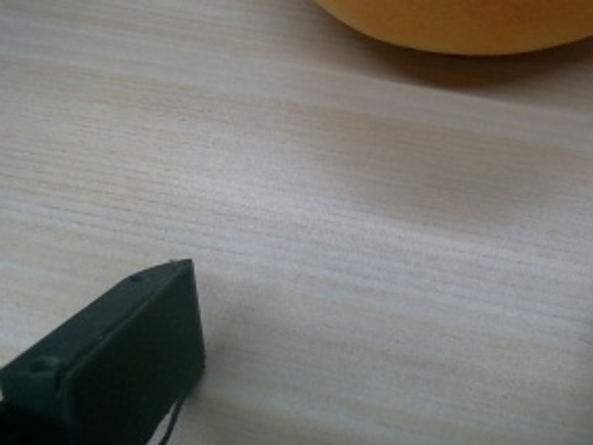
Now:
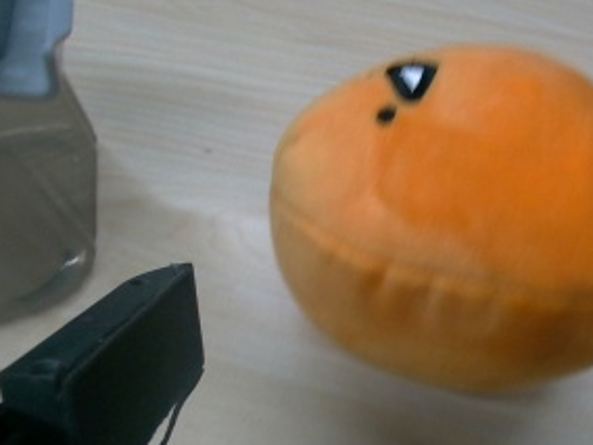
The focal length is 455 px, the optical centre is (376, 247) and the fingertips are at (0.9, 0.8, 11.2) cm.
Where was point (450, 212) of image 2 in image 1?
out of view
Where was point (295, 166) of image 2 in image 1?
out of view
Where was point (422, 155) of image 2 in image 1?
out of view
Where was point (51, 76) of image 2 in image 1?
out of view
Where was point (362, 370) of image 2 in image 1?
[353, 76]
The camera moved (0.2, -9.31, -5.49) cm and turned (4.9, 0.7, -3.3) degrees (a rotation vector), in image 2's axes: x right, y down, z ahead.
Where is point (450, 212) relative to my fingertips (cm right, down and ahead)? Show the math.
Same point in image 1: out of view, so can't triangulate
Depth ≈ 11.5 cm
Right of the camera = (x − centre x) × depth ÷ focal length = (450 − 376) × 11.5 ÷ 455 = 1.9 cm
Down from the camera = (y − centre y) × depth ÷ focal length = (212 − 247) × 11.5 ÷ 455 = -0.9 cm
Offset = (right, down, depth) − fingertips = (1.9, -0.9, 11.5) − (0.9, 0.8, 11.2) = (1.0, -1.7, 0.3) cm
Between the fingers? maybe
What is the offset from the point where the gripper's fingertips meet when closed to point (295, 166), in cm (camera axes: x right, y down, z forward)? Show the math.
Same point in image 1: out of view, so can't triangulate
Depth ≈ 13.4 cm
Right of the camera = (x − centre x) × depth ÷ focal length = (295 − 376) × 13.4 ÷ 455 = -2.4 cm
Down from the camera = (y − centre y) × depth ÷ focal length = (166 − 247) × 13.4 ÷ 455 = -2.4 cm
Offset = (right, down, depth) − fingertips = (-2.4, -2.4, 13.4) − (0.9, 0.8, 11.2) = (-3.3, -3.2, 2.2) cm
Between the fingers? no
